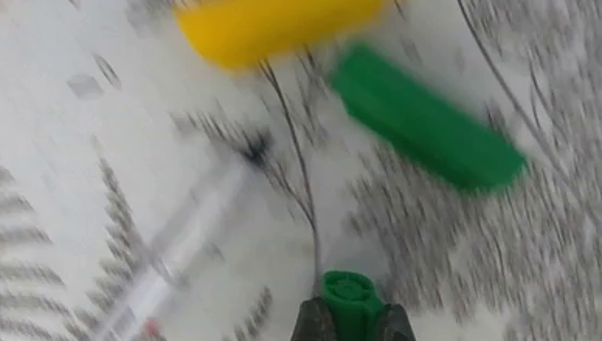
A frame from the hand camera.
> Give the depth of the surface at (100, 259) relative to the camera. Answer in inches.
5.8 inches
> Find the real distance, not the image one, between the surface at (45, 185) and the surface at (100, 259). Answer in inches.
0.7 inches
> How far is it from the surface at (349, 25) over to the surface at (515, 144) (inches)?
1.7 inches
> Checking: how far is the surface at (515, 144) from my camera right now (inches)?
5.5 inches
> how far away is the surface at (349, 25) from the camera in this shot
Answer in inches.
5.1 inches
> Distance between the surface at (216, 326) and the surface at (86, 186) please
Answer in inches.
1.6 inches
